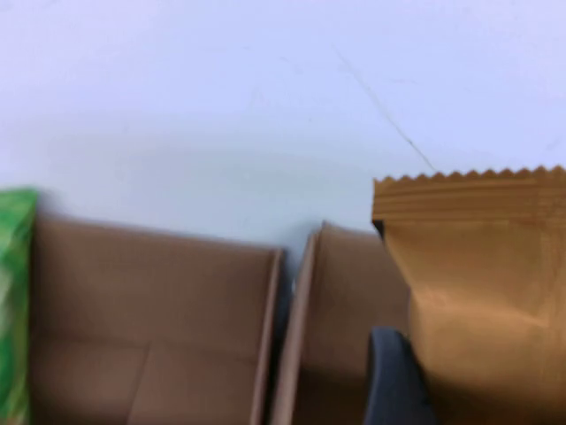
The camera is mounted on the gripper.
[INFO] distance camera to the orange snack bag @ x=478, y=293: 95 millimetres
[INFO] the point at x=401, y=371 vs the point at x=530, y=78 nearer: the point at x=401, y=371
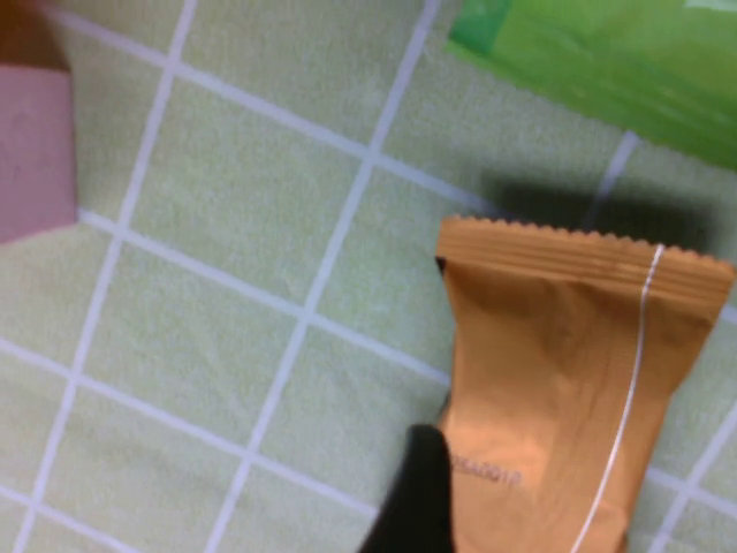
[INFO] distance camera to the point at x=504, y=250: 140 millimetres
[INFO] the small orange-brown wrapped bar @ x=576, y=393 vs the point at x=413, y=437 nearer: the point at x=413, y=437
